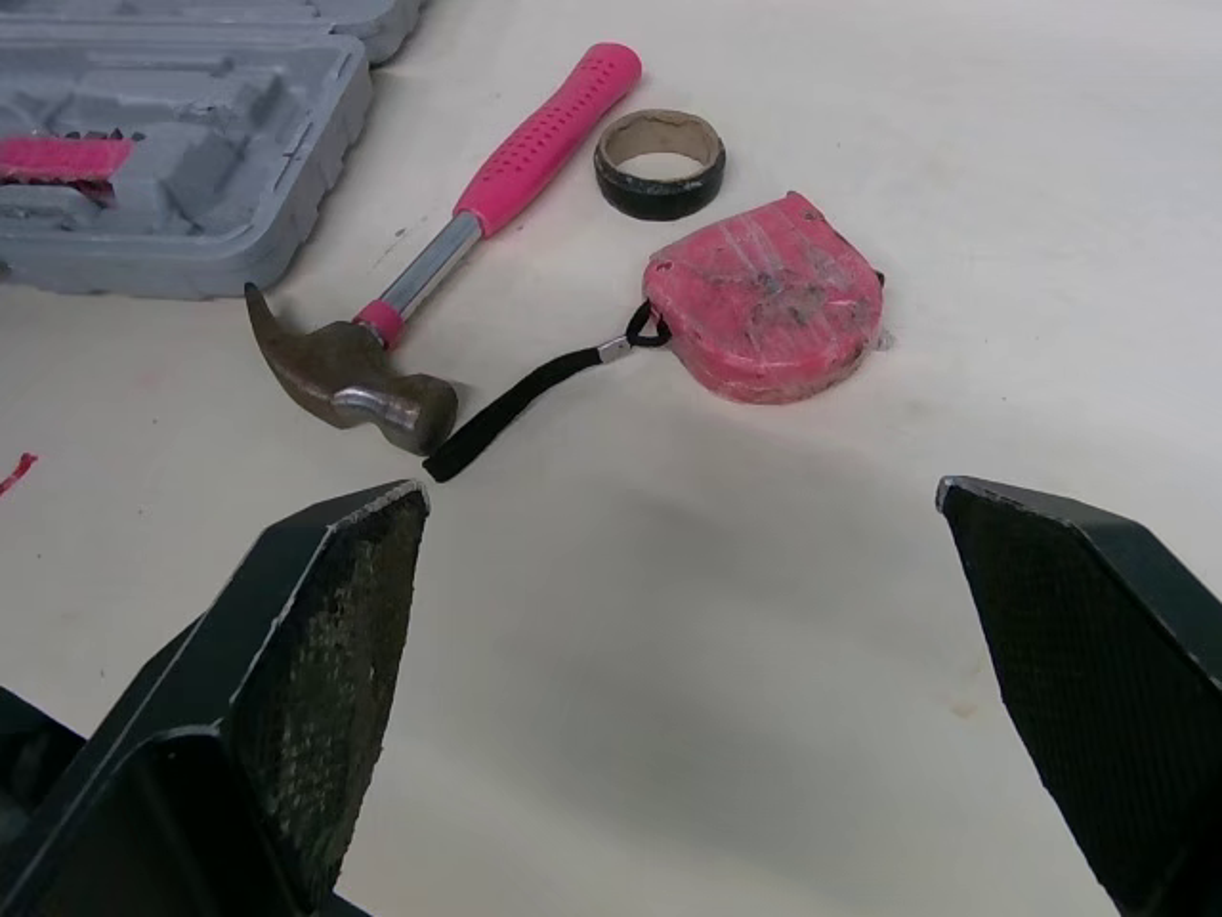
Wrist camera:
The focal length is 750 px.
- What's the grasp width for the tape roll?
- 4.2cm
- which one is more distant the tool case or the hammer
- the tool case
